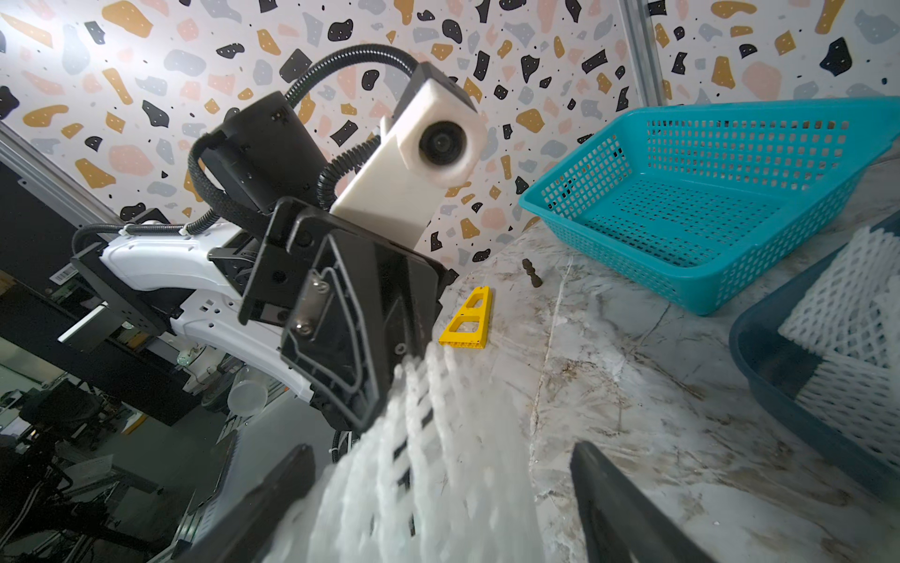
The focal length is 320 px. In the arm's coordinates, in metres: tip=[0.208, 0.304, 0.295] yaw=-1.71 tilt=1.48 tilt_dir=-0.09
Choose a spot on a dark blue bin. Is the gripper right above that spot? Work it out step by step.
Dark blue bin: at (779, 371)
Where the gripper would land: (445, 459)
Offset right in the image: about 0.196 m
Offset up in the image: about 0.146 m
Image right, in the arm's axes = (cos(yaw), sin(yaw)) = (cos(-1.71), sin(-1.71)) = (-0.139, -0.990)
Image up, in the arm's axes = (-sin(yaw), cos(yaw)) = (0.990, -0.139)
Move = offset right * image right + offset up * image up = 0.196 * (-0.139, -0.990) + 0.146 * (0.990, -0.139) = (0.117, -0.214) m
Goal = tip + move = (0.208, 0.304) + (0.117, -0.214) = (0.325, 0.090) m
Length of the move = sqrt(0.117^2 + (-0.214)^2) = 0.244 m
Lined up (within 0.02 m)? 0.244 >= 0.02, so no
